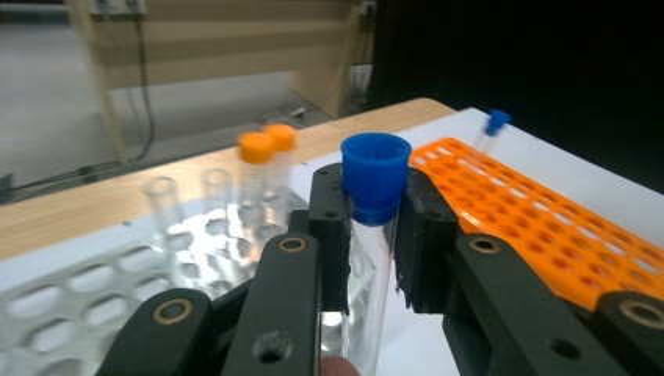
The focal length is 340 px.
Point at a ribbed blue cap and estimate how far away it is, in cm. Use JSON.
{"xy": [370, 191], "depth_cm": 9.0}
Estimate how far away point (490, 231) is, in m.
0.287
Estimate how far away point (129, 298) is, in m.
0.245
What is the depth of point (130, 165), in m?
1.479
